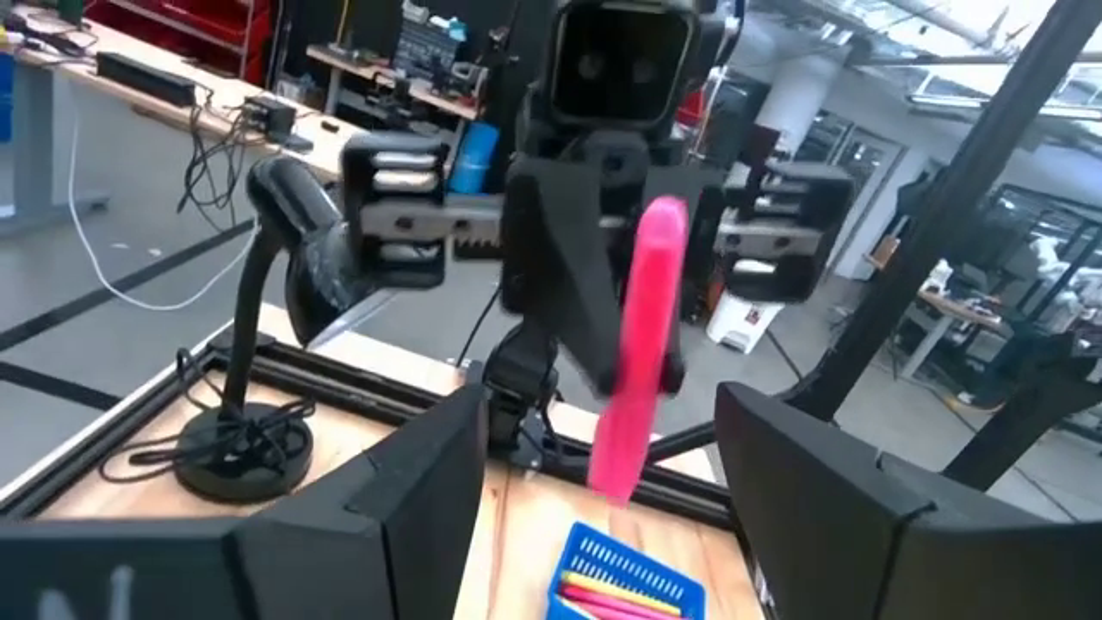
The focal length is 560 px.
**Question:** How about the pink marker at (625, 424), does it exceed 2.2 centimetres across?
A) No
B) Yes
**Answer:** A

